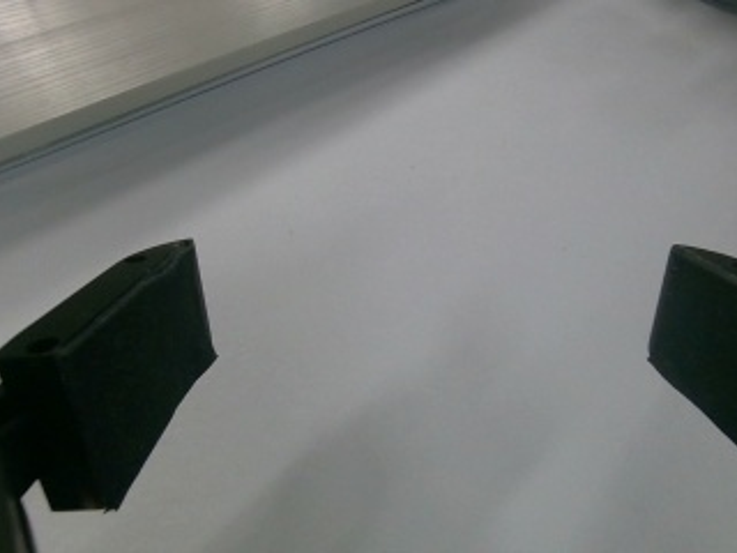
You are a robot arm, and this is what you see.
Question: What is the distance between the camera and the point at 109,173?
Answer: 0.211 m.

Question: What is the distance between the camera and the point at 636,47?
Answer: 0.296 m.

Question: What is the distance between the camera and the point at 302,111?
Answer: 0.242 m.

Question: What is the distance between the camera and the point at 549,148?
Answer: 0.233 m.

